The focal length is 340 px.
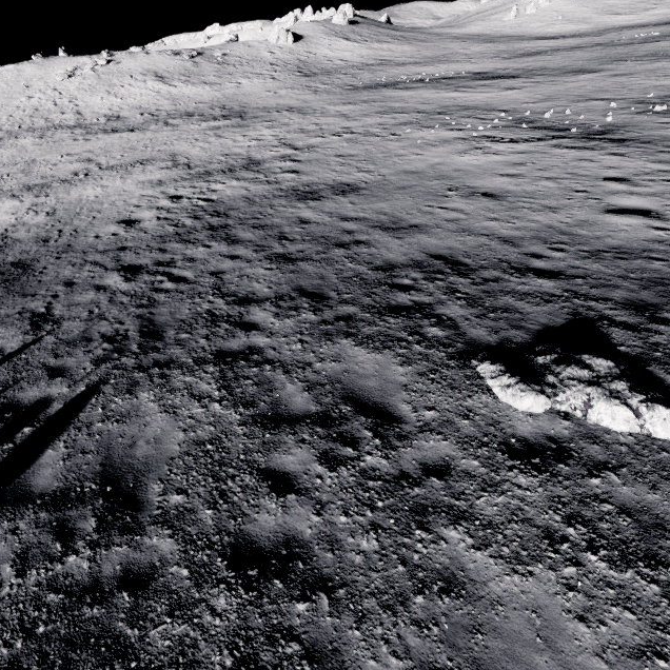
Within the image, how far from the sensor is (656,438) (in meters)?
4.99

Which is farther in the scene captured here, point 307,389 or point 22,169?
point 22,169

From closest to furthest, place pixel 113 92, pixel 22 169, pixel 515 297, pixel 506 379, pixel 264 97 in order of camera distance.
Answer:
1. pixel 506 379
2. pixel 515 297
3. pixel 22 169
4. pixel 264 97
5. pixel 113 92

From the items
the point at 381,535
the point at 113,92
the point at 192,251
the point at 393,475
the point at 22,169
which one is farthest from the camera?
the point at 113,92

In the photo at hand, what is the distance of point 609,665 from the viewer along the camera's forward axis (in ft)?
10.6

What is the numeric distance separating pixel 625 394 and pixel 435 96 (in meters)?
33.3

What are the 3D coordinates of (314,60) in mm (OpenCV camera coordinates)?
(-3124, -41937, 51585)

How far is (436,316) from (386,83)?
4149 centimetres

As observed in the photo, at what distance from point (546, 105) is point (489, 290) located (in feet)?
77.9

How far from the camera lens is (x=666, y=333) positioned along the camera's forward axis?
6.73 meters

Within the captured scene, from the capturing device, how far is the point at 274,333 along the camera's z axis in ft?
25.7

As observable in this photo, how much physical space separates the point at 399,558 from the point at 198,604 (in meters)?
2.40

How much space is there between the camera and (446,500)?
4.58 m

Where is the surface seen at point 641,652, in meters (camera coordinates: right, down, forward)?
(2.97, 3.08, 3.28)

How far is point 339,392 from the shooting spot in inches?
247

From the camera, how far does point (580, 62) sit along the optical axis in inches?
1412

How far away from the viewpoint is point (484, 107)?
24.9m

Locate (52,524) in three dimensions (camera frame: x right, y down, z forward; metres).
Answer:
(-3.96, 2.65, 4.71)

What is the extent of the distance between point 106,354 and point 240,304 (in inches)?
127

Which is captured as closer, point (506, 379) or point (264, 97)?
point (506, 379)

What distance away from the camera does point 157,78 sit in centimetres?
4487

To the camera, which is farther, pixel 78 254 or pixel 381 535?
pixel 78 254

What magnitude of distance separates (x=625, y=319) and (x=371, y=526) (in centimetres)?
692
